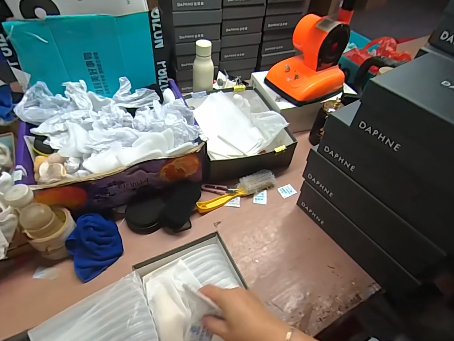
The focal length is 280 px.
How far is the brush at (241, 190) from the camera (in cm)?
72.6
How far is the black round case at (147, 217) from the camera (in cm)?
65.0
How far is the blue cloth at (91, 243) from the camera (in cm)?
59.3
